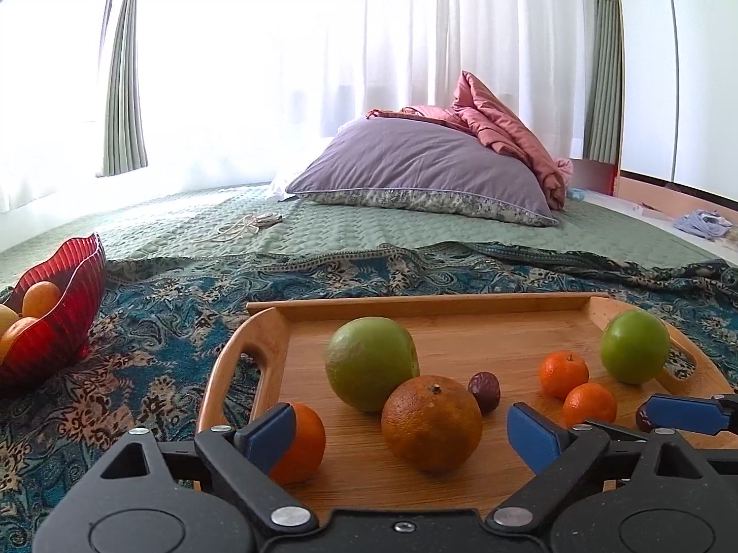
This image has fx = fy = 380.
### Which way should the wooden tray near (503, 333) slide to reach the farther side edge of the photo, right or left?
left

### Is a small leftward camera yaw a good way to centre the wooden tray near (503, 333)?
no

